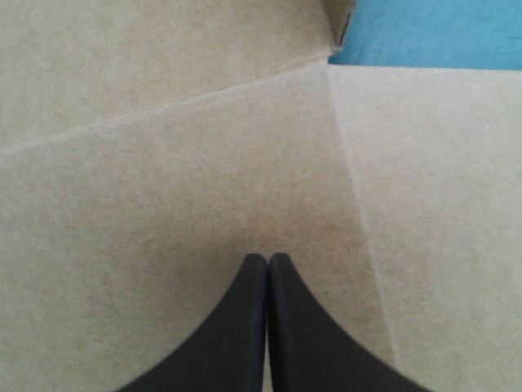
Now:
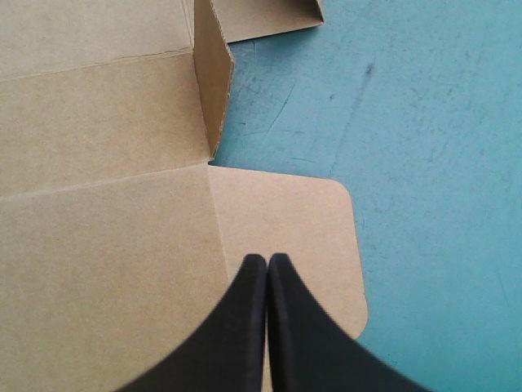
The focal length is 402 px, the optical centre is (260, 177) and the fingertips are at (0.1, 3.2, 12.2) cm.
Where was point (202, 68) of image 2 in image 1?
out of view
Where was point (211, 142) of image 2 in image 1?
[334, 12]
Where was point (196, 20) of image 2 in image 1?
out of view
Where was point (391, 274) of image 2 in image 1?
out of view
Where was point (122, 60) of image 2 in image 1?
out of view
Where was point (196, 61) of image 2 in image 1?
out of view
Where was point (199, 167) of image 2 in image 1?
[309, 72]
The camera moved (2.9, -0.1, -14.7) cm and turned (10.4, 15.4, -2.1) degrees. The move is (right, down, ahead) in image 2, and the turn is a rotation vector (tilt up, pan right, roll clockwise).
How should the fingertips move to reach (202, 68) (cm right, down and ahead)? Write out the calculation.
Match in image 1: out of view, so can't triangulate
Depth ≈ 28.3 cm
Right of the camera = (x − centre x) × depth / focal length = (202 − 260) × 28.3 / 402 = -4.1 cm
Down from the camera = (y − centre y) × depth / focal length = (68 − 177) × 28.3 / 402 = -7.7 cm
From the fingertips = (right, down, depth) − fingertips = (-4.1, -7.7, 28.3) − (0.1, 3.2, 12.2) = (-4.2, -10.9, 16.1) cm
Would closing now pinch that exact spot? no
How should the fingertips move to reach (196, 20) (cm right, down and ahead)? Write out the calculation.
Match in image 1: out of view, so can't triangulate
Depth ≈ 27.1 cm
Right of the camera = (x − centre x) × depth / focal length = (196 − 260) × 27.1 / 402 = -4.3 cm
Down from the camera = (y − centre y) × depth / focal length = (20 − 177) × 27.1 / 402 = -10.6 cm
From the fingertips = (right, down, depth) − fingertips = (-4.3, -10.6, 27.1) − (0.1, 3.2, 12.2) = (-4.4, -13.8, 14.9) cm
Would closing now pinch that exact spot? no
